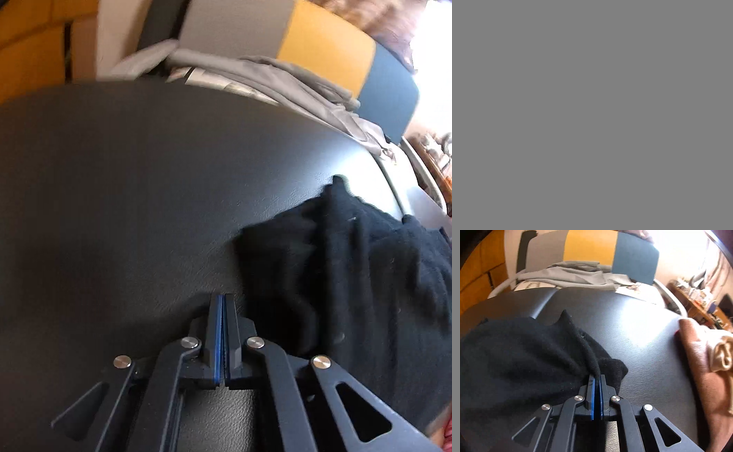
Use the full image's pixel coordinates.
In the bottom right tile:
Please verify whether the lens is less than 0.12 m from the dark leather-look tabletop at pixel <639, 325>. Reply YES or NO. NO
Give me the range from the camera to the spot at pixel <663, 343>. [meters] 0.198 m
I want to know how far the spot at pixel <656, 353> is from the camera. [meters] 0.180 m
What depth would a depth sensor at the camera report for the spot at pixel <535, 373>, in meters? 0.132 m
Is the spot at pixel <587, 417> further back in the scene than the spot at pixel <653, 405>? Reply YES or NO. NO
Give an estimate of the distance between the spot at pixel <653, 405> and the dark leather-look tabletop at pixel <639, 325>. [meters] 0.166 m
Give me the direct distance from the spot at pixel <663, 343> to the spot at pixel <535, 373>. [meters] 0.251 m
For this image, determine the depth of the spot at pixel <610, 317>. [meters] 0.219 m
